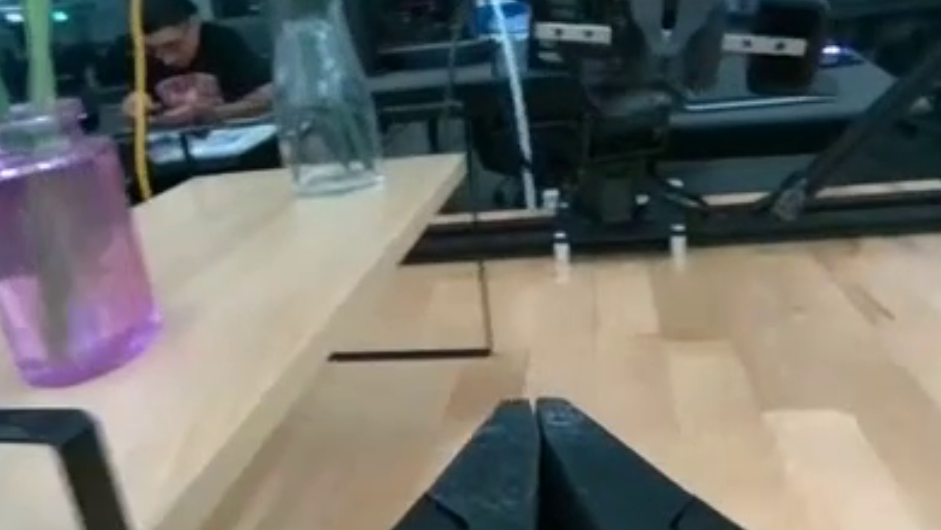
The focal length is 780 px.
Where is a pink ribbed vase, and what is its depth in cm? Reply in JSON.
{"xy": [61, 273], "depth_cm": 22.9}
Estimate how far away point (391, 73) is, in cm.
113.1
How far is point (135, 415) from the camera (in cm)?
21.4
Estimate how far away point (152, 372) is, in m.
0.241
